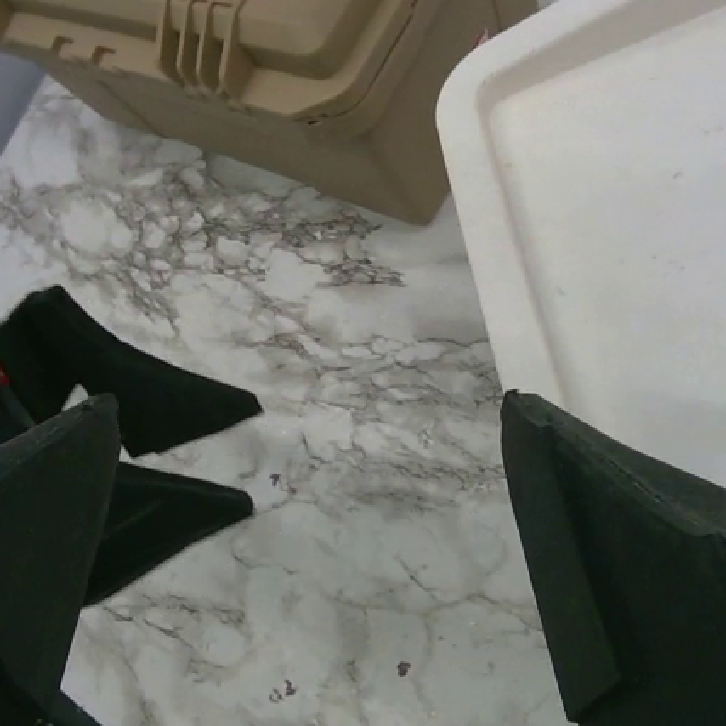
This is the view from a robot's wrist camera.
the tan case at 293,45 depth:
0.330 m.
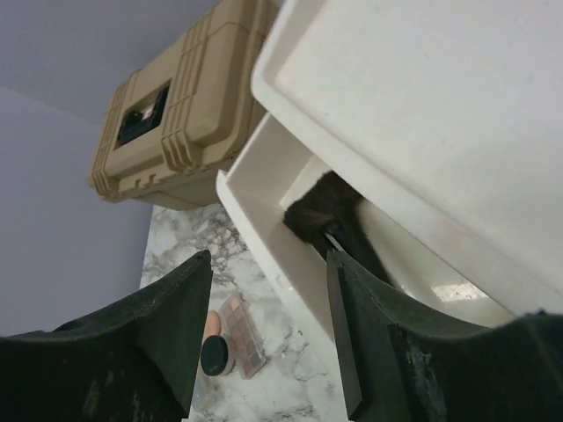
the palette at 251,360 depth:
0.527 m.
